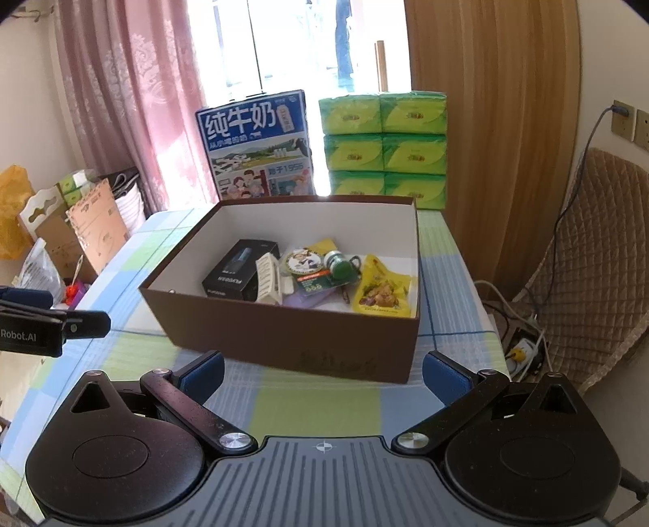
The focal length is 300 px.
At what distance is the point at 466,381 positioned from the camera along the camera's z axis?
0.09 m

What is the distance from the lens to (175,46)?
1071 mm

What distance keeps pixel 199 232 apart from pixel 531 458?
512mm

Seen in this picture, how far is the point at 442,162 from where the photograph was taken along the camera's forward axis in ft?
1.84

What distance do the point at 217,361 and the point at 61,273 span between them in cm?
150.4

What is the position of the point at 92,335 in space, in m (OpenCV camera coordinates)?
(-0.156, 0.037, 0.159)

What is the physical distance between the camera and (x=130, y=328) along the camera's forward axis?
1.534 ft

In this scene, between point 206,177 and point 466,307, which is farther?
point 206,177

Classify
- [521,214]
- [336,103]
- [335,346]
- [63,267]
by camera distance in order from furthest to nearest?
[63,267], [521,214], [336,103], [335,346]

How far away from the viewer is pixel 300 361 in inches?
13.97

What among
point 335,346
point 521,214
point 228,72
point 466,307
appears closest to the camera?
point 335,346

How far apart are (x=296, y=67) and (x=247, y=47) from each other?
0.47 meters

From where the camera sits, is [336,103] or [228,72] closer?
[336,103]

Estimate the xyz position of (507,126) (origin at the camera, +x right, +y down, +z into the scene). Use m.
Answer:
(0.467, -0.391, 0.596)

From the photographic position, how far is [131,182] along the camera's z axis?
1400 millimetres

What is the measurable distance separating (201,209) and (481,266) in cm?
86.8

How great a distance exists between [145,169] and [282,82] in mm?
1020

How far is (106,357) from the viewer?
41.9cm

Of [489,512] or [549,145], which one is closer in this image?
[489,512]

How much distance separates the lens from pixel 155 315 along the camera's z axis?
37.9 cm

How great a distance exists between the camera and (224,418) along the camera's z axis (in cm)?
33.2

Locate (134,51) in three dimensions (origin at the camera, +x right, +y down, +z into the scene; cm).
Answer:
(-102.4, -123.6, 104.1)

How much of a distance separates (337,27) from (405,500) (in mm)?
2357
